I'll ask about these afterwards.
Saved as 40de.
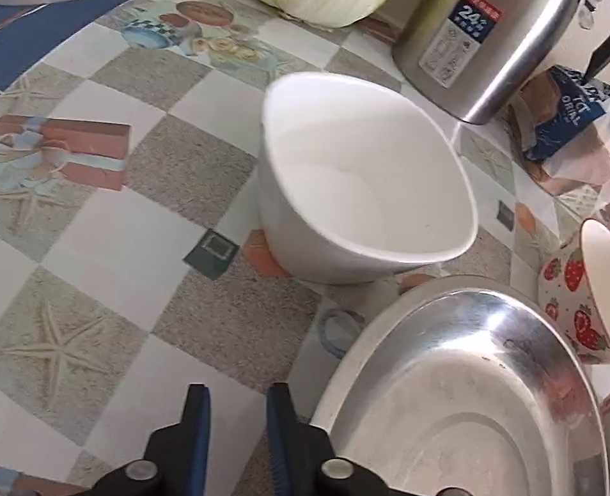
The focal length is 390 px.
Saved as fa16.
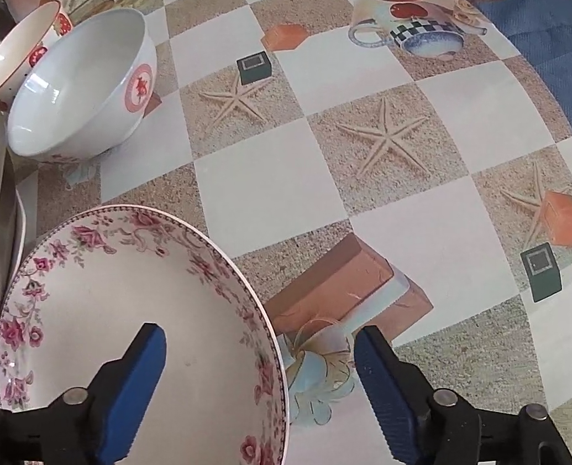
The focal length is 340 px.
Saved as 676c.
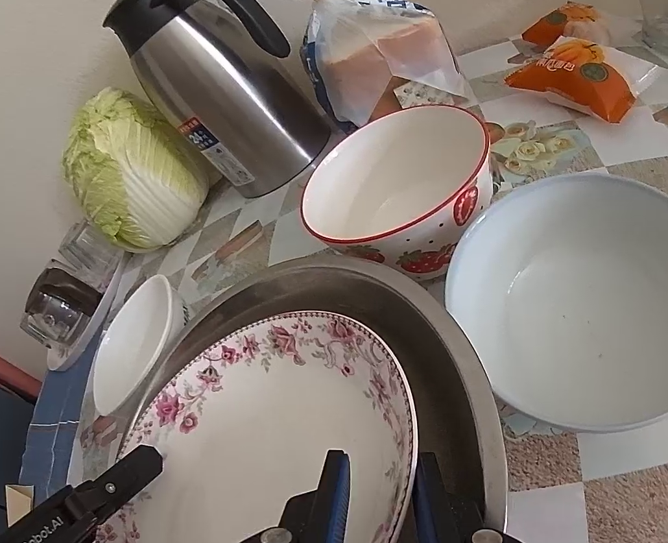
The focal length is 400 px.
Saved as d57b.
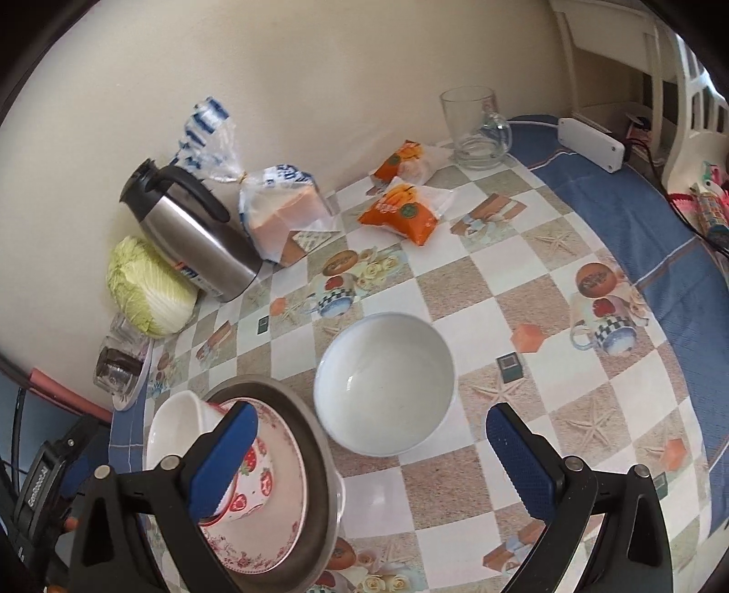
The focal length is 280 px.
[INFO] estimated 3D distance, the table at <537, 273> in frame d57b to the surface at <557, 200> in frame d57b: 12.7 cm
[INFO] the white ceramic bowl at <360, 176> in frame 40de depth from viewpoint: 25.2 cm
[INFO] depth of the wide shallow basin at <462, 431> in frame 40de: 17.4 cm
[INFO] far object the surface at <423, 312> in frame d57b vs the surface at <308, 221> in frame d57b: the surface at <308, 221> in frame d57b
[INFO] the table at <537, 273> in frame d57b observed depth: 24.5 cm
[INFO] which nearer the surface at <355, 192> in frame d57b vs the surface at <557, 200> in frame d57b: the surface at <557, 200> in frame d57b
